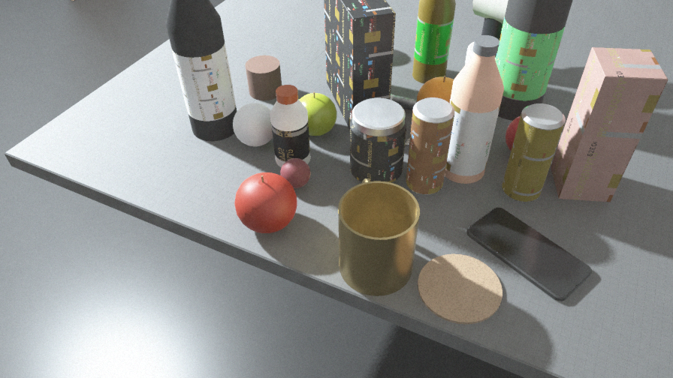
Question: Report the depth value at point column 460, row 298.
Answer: 637 millimeters

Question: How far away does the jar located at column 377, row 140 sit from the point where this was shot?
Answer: 720 millimeters

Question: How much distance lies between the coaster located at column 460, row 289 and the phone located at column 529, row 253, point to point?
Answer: 107 millimeters

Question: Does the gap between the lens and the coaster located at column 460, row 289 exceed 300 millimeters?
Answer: Yes

